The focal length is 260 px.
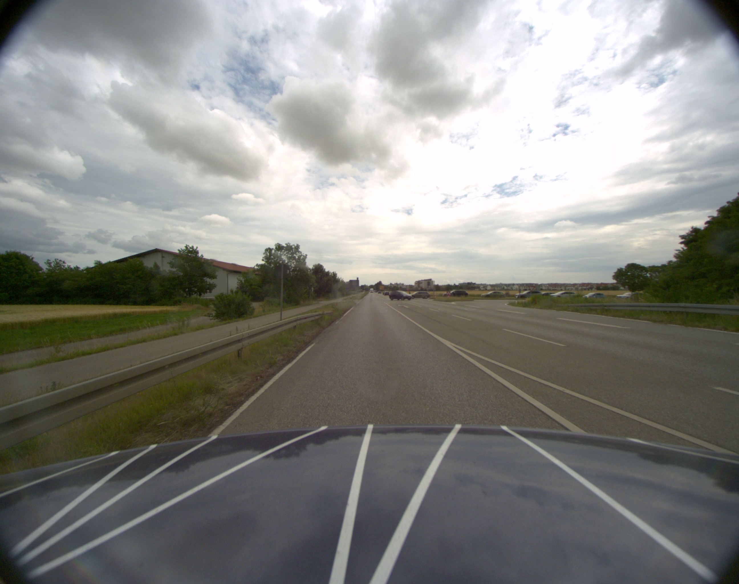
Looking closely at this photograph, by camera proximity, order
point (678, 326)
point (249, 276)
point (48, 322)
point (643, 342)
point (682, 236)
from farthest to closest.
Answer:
point (249, 276) > point (682, 236) > point (48, 322) > point (678, 326) > point (643, 342)

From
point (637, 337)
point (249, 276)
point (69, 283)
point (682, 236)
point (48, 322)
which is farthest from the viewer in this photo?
point (249, 276)

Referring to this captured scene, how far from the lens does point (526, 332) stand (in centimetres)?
939

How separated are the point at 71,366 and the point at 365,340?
8.13 metres

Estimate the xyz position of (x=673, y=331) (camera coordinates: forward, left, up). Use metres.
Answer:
(8.90, -10.37, -1.26)

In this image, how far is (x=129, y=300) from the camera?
35.1 meters

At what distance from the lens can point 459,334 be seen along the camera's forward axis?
953 cm

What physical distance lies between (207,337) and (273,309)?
14.0m

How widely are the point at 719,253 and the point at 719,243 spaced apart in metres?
0.71

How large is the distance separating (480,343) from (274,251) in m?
33.6

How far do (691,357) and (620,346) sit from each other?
1.30 meters

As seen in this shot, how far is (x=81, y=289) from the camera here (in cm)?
3663

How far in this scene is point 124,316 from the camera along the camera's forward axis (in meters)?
22.2

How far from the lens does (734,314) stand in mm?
8452

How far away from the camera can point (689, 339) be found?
7.73 metres

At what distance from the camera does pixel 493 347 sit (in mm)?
7443

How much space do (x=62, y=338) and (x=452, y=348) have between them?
1887cm

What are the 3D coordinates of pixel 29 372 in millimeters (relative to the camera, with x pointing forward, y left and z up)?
(6385, 8393, -1909)

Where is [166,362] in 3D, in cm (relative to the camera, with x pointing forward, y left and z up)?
(658, 519, -172)

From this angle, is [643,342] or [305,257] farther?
[305,257]

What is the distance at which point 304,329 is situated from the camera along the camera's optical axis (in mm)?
10065

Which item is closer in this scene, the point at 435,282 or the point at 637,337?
the point at 637,337

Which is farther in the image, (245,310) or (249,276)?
(249,276)
